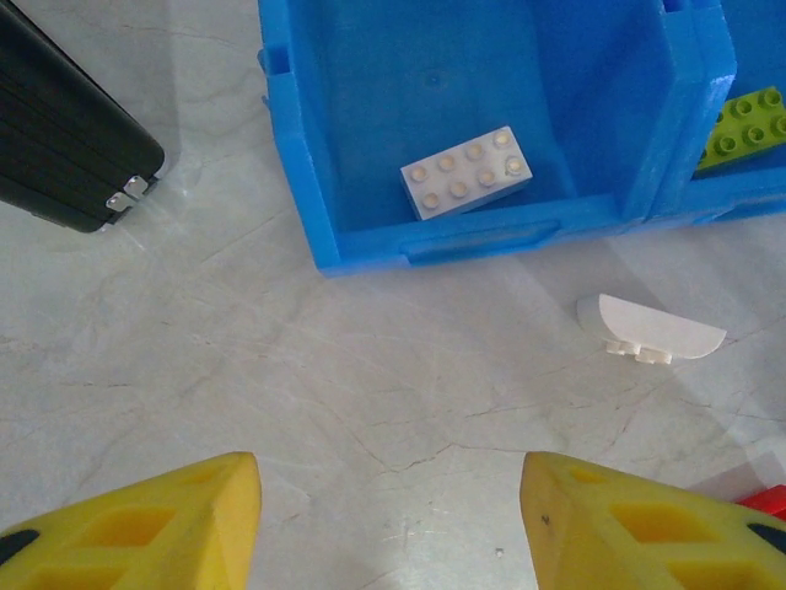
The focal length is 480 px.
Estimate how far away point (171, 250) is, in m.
0.279
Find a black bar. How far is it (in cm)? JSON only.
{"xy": [62, 148], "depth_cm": 20.3}
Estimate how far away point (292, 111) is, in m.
0.168
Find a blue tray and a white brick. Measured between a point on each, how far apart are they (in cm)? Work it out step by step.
Blue tray: pixel (491, 234), depth ~ 22.1 cm
White brick: pixel (469, 172), depth ~ 25.6 cm
Difference in the image plane ~ 3.7 cm
Depth difference = 25.6 - 22.1 = 3.5 cm
Total distance = sqrt(difference in the image plane**2 + depth difference**2) = sqrt(3.7**2 + 3.5**2) = 5.1 cm
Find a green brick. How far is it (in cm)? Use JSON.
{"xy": [743, 127], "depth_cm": 25.4}
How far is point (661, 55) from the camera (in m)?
0.171
